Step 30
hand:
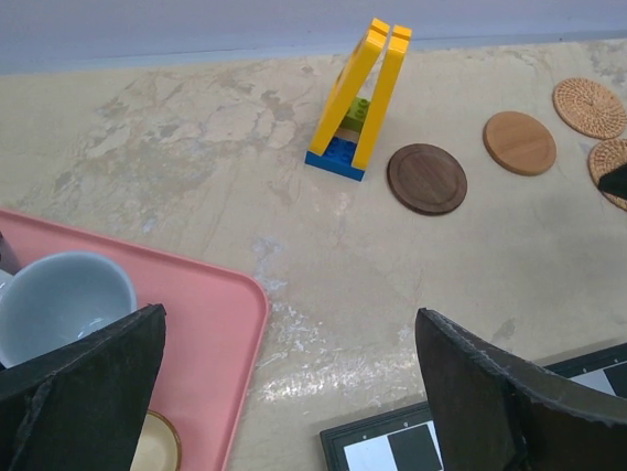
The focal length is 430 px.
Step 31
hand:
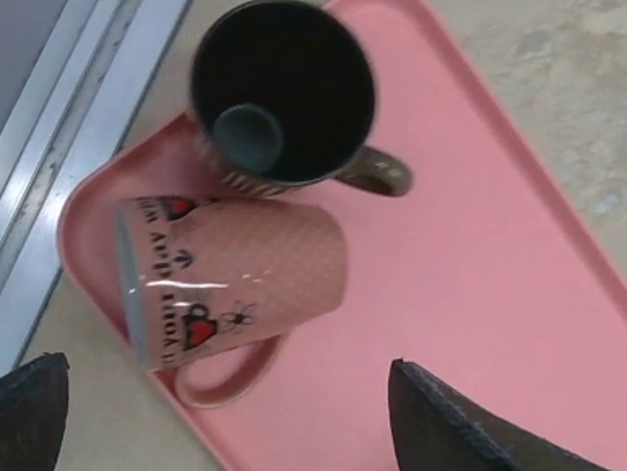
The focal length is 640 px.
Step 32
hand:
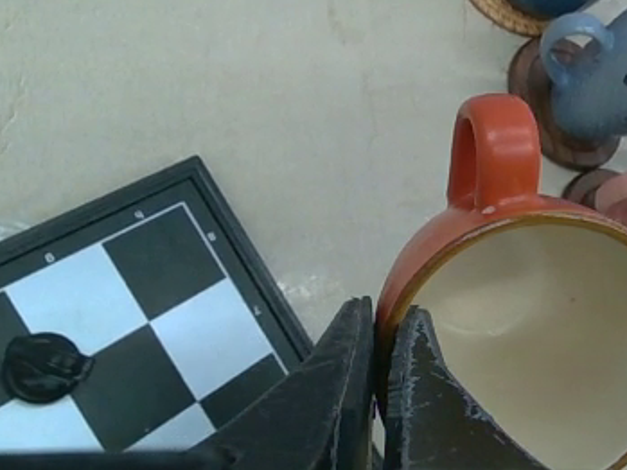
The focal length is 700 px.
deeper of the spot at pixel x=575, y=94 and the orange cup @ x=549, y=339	spot at pixel x=575, y=94
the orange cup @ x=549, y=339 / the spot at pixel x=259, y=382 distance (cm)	16.1
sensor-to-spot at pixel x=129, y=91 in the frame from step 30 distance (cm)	47.6
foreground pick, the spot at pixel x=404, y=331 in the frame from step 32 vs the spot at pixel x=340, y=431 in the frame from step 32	spot at pixel x=340, y=431 in the frame from step 32
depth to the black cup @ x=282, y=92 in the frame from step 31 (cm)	28.0
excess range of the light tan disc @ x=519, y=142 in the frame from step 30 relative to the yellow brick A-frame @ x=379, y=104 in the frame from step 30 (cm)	12.3
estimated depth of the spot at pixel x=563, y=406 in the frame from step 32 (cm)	14.9
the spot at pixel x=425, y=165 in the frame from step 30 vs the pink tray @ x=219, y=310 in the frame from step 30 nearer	pink tray @ x=219, y=310 in the frame from step 30
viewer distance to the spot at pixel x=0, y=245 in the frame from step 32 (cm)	26.7
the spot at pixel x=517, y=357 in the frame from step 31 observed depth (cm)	33.8
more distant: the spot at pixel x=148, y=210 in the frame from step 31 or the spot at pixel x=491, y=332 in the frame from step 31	spot at pixel x=491, y=332 in the frame from step 31
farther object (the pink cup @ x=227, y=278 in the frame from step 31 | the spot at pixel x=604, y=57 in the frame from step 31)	spot at pixel x=604, y=57 in the frame from step 31
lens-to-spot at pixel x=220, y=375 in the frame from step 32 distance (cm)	28.4
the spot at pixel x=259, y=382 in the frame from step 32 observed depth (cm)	28.9
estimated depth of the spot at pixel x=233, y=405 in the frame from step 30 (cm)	34.6
